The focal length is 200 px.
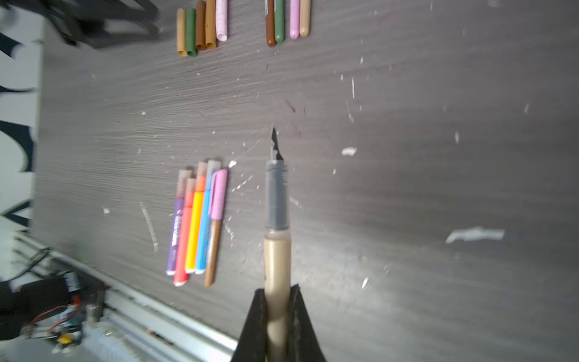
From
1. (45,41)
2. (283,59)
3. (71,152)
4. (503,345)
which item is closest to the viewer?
(503,345)

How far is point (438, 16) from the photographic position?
0.17 metres

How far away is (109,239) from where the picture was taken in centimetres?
35.1

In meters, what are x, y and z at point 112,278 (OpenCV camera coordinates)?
(-0.282, 0.153, 0.346)

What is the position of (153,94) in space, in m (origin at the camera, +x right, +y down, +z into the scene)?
(-0.190, -0.126, 0.309)

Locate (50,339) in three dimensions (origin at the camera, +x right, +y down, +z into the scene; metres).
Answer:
(-0.428, 0.276, 0.378)

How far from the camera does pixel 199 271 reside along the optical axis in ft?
0.82

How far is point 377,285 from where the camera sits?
181 mm

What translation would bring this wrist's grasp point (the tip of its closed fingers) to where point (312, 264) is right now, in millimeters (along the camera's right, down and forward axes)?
(36, 27, 110)

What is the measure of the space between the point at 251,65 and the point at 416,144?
190 millimetres

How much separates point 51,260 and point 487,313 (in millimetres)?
693

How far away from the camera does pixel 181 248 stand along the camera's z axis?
0.26m

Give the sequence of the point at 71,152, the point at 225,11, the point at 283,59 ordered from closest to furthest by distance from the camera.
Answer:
the point at 283,59 < the point at 225,11 < the point at 71,152

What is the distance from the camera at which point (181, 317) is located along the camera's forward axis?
0.907 feet

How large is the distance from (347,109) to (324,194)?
3.16 inches

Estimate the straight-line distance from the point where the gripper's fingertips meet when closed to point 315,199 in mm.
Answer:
122

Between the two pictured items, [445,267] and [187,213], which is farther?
[187,213]

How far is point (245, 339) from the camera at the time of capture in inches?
2.52

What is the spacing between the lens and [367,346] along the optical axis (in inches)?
7.20

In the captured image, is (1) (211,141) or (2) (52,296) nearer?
(1) (211,141)

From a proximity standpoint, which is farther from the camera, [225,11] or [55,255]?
[55,255]

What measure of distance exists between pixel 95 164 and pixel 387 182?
47.5 centimetres

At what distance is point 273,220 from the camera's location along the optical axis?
8.1cm

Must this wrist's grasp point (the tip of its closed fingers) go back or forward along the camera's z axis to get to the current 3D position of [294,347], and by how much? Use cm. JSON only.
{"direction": "back", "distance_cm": 3.3}

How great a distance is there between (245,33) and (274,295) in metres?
0.27

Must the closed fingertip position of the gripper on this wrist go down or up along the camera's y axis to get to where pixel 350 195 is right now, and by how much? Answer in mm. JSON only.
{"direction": "up", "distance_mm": 39}

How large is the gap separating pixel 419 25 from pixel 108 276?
0.53 metres
